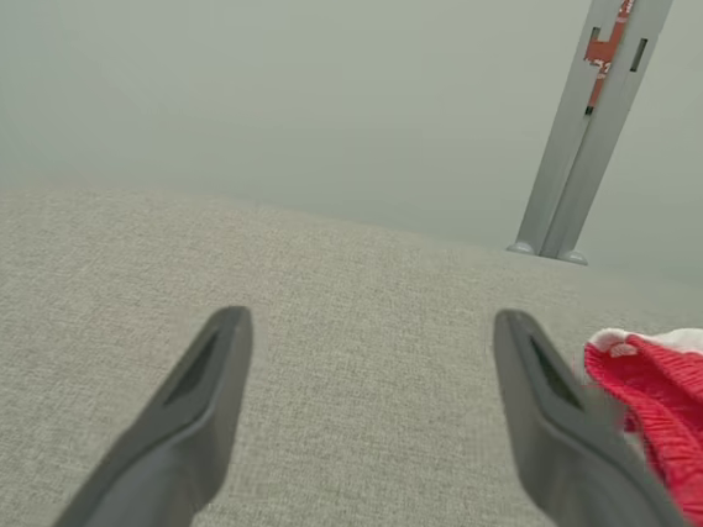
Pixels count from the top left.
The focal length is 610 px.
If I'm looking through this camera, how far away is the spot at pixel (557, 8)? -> About 65.2 cm.
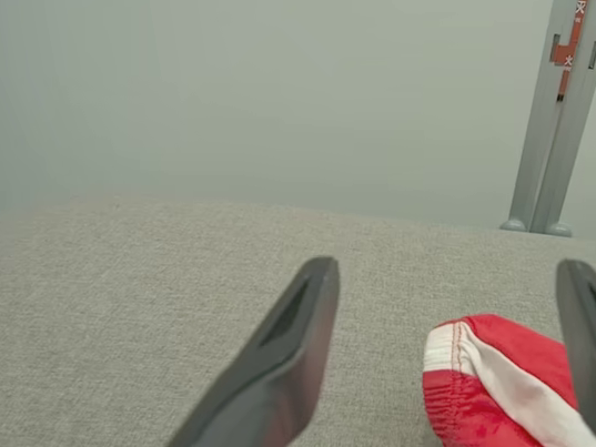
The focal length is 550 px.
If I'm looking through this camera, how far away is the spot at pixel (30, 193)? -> About 90.5 cm.
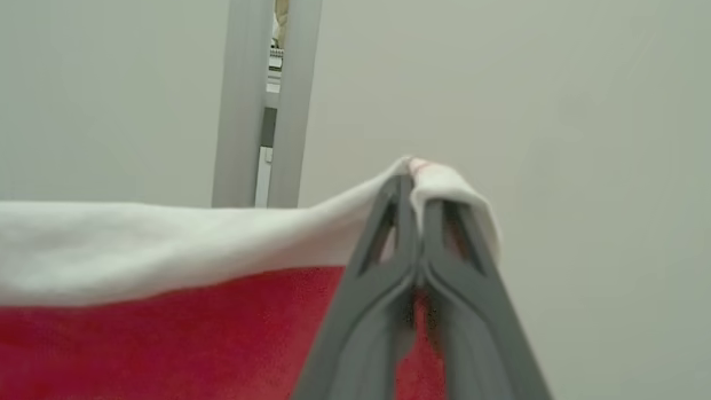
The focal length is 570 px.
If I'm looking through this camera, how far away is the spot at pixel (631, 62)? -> About 45.4 cm.
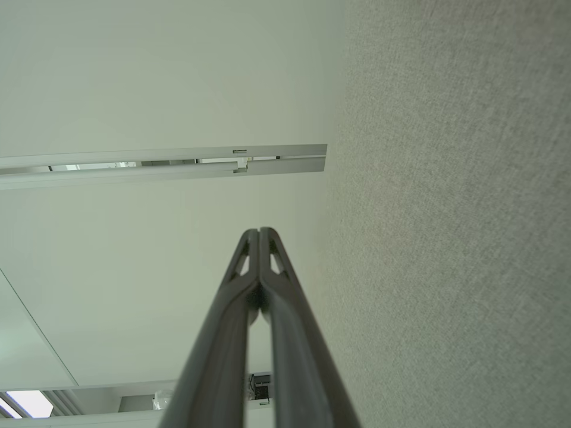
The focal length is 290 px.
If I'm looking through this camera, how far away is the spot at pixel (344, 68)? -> About 34.8 cm.
